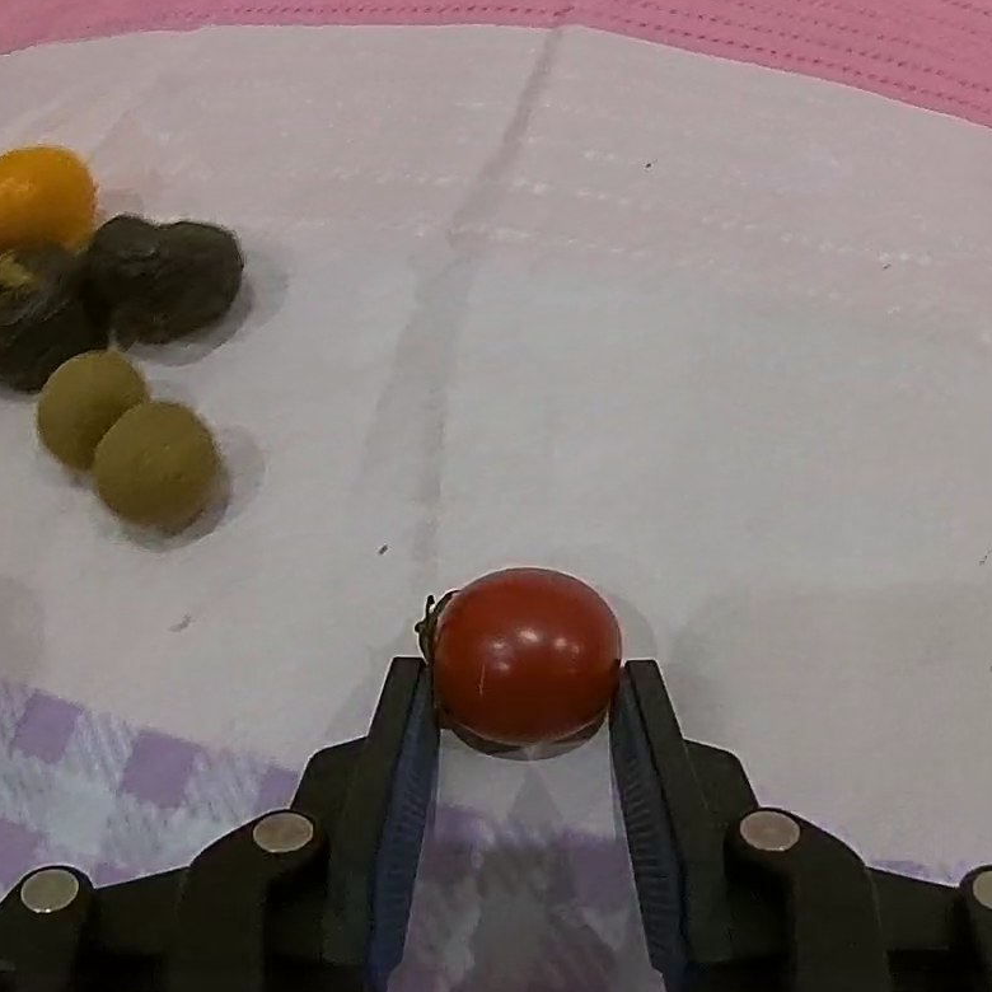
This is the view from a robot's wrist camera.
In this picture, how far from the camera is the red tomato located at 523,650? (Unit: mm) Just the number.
110
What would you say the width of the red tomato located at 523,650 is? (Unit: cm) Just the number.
2.8
